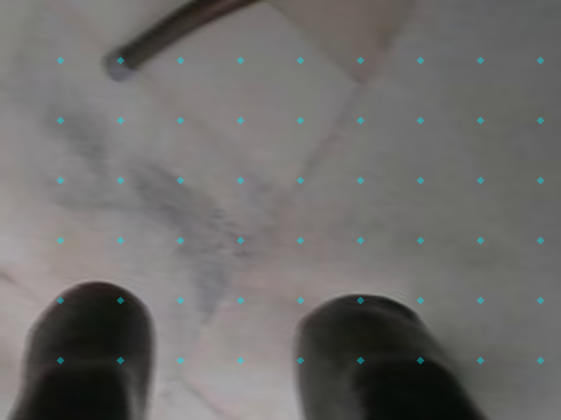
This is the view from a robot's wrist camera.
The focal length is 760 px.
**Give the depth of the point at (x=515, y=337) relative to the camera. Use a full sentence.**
Measured from the camera, the point at (x=515, y=337) is 636 mm away.

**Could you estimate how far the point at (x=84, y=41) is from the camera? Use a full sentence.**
The point at (x=84, y=41) lies at roughly 687 mm from the camera.

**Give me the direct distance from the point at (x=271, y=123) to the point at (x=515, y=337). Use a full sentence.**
The vector from the point at (x=271, y=123) to the point at (x=515, y=337) has a length of 269 mm.

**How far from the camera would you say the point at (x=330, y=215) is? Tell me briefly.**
The depth of the point at (x=330, y=215) is 657 mm.

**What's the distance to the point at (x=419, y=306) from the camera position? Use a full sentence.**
Along the camera's viewing axis, the point at (x=419, y=306) is 642 mm out.

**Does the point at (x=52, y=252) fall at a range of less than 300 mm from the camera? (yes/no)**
No

